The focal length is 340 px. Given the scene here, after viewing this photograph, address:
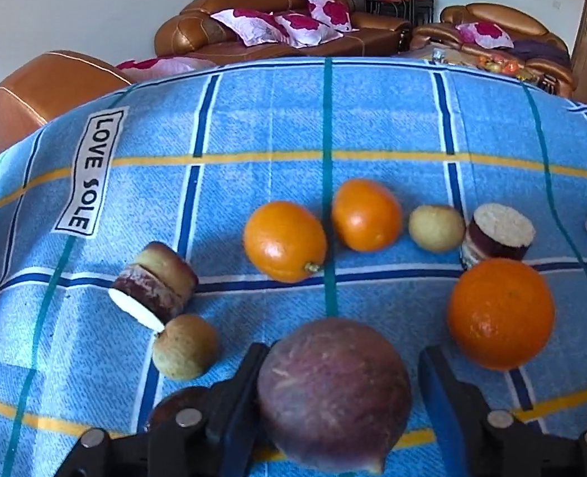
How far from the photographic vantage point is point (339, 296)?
0.496 ft

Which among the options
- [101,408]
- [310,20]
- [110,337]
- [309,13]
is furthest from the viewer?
[309,13]

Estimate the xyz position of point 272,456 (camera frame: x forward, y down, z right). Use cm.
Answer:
(10.4, 7.6, -1.0)

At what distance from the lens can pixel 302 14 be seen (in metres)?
2.287

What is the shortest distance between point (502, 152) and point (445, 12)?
372.5 cm

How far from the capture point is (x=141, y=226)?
0.597 ft

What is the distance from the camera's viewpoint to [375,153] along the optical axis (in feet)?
0.647

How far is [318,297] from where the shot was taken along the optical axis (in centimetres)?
15.2

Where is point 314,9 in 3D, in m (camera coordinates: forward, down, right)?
(2.313, -1.855, 0.091)

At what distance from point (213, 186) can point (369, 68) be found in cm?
13.2

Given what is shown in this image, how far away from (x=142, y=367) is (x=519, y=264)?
16.4 centimetres

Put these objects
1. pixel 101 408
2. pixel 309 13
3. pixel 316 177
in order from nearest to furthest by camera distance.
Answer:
1. pixel 101 408
2. pixel 316 177
3. pixel 309 13

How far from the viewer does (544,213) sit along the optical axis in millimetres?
182

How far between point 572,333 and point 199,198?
0.697 ft

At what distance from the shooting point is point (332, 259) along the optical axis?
0.170m

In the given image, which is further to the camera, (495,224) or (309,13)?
(309,13)

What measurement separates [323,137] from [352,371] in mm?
154

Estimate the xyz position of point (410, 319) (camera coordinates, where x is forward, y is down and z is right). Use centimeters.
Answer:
(14.0, 3.5, 5.1)

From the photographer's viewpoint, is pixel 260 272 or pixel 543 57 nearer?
pixel 260 272

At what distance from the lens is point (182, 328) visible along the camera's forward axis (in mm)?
122

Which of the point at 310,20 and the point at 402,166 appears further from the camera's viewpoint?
the point at 310,20

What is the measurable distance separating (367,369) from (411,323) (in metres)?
0.068

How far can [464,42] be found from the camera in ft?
7.926
